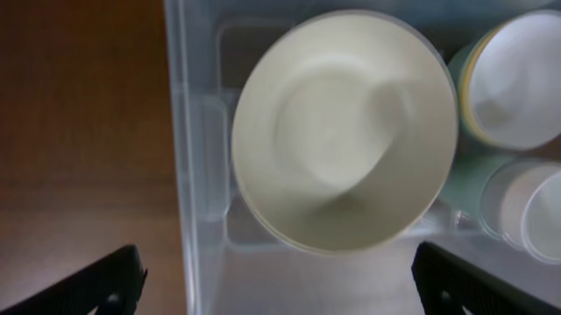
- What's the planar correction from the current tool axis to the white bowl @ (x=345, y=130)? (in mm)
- right 64 mm, down 29 mm
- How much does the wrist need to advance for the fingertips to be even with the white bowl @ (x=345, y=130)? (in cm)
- ~19.8 cm
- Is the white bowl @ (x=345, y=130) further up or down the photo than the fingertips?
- up
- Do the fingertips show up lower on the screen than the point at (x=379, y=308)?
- no
